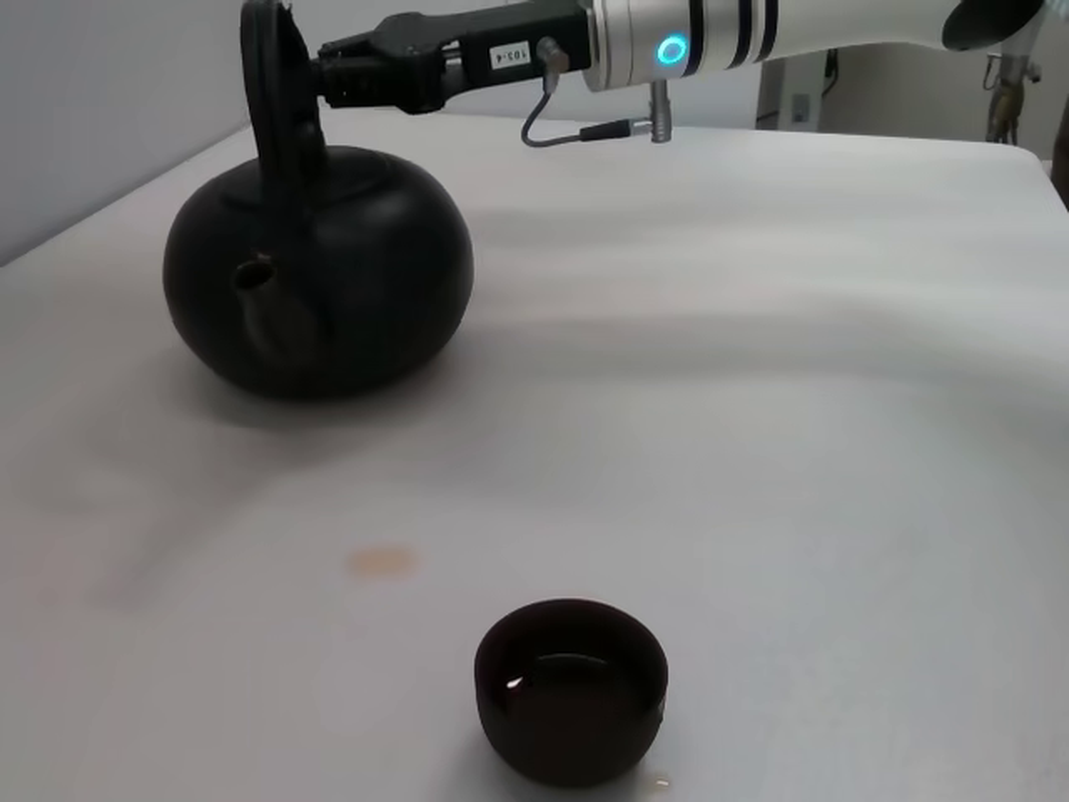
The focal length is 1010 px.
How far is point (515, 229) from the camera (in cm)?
63.3
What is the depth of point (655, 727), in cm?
27.5
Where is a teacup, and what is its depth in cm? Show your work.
Location: (573, 690)
Opposite edges: (475, 693), (665, 693)
Span in pixels = 665 - 475 = 190 px
True span ≈ 5.1 cm
Distance = focal length * true span / span in pixels = 1010 * 5.1 / 190 = 27.1 cm
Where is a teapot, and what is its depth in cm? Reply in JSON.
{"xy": [318, 268], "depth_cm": 39.8}
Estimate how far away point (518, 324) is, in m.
0.518
